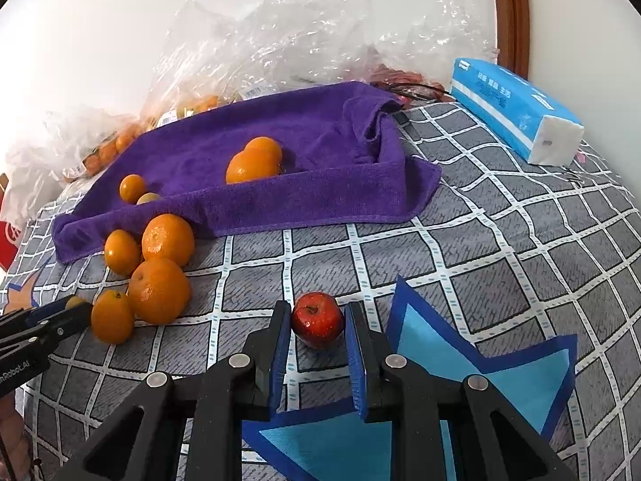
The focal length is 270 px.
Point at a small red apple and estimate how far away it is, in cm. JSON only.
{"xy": [317, 324], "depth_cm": 10.4}
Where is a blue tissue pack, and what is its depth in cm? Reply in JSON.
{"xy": [516, 110], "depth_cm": 18.0}
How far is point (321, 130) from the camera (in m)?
0.278
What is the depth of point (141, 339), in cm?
13.7
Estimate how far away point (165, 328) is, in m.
0.142
